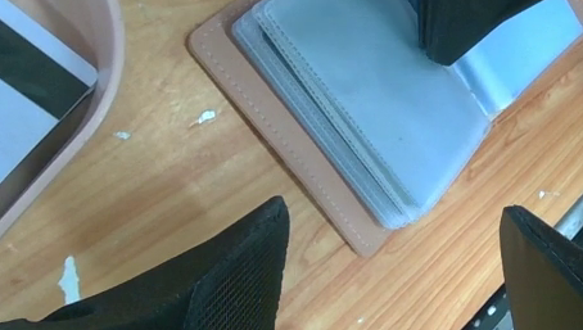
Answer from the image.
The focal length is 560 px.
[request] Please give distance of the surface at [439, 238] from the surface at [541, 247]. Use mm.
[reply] Close to 131 millimeters.
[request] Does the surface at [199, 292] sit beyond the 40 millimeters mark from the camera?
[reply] Yes.
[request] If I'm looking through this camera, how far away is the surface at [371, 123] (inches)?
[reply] That's 7.8 inches.
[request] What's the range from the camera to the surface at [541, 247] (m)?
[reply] Around 0.103 meters.
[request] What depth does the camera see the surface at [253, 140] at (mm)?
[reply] 200 millimeters.
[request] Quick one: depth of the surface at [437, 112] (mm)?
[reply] About 210 millimeters.
